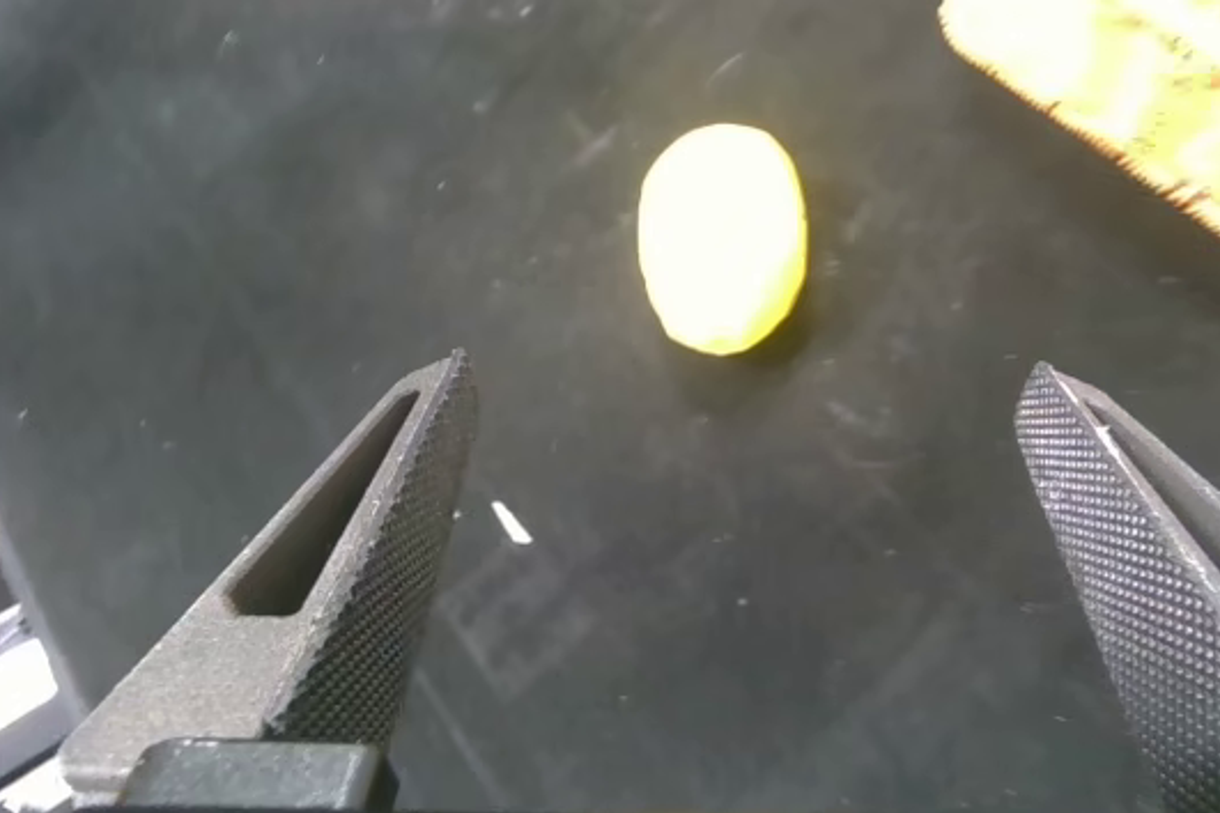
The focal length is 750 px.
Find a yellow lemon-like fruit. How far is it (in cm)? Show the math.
Position in the image: (724, 226)
Edge pixels: (722, 125), (722, 354)
Size in the image = 354 - 125 = 229 px
Real size ~ 8.5 cm
Distance = focal length * real size / size in the image = 750 * 8.5 / 229 = 27.8 cm
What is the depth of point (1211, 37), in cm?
21.8
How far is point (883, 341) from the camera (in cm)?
28.4
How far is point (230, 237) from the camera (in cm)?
36.2
